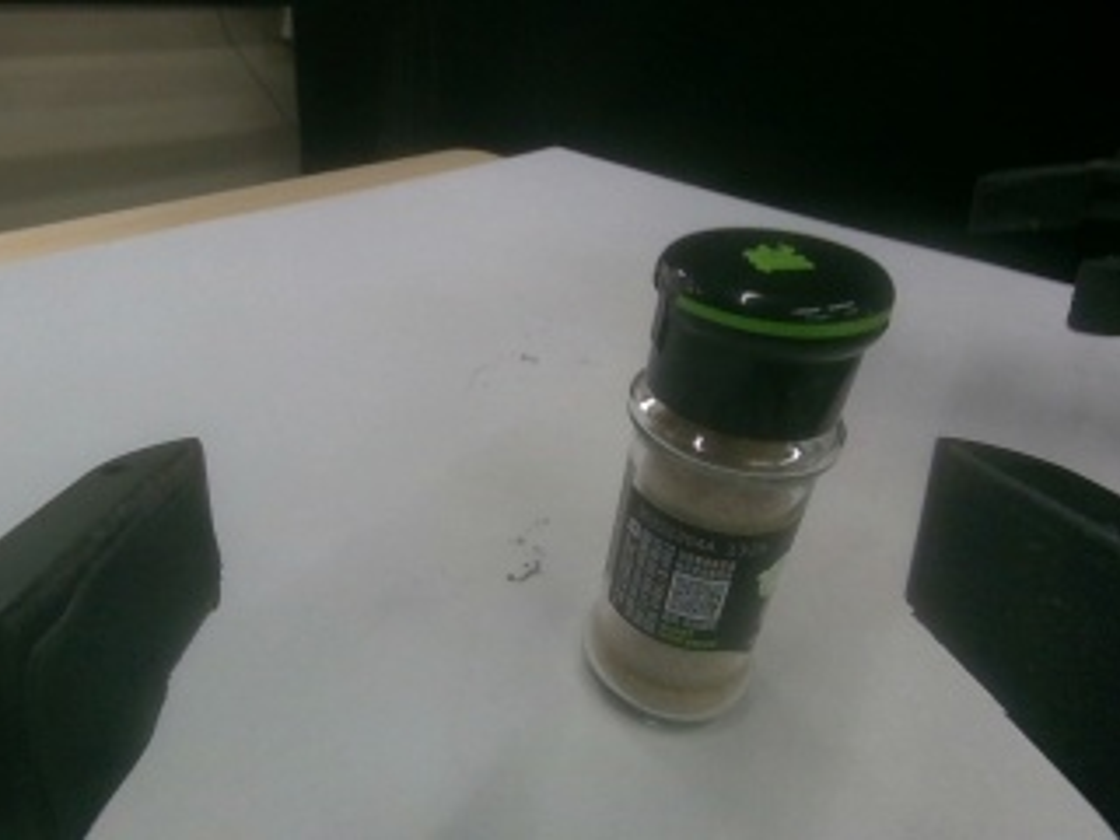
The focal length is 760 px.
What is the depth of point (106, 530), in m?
0.070
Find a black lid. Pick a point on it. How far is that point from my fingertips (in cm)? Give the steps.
Where the fingertips would meet: pixel (548, 470), depth: about 11.4 cm
Black lid: pixel (775, 299), depth: about 12.7 cm
Forward = object depth - fingertip depth = 12.7 - 11.4 = 1.3 cm
Right of the fingertips: about 3.9 cm
Down from the fingertips: about -2.8 cm
Straight-line distance = sqrt(forward^2 + right^2 + down^2) = sqrt(1.3^2 + 3.9^2 + (-2.8)^2) = 5.0 cm
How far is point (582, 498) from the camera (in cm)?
25.1
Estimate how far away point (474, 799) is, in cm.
16.1
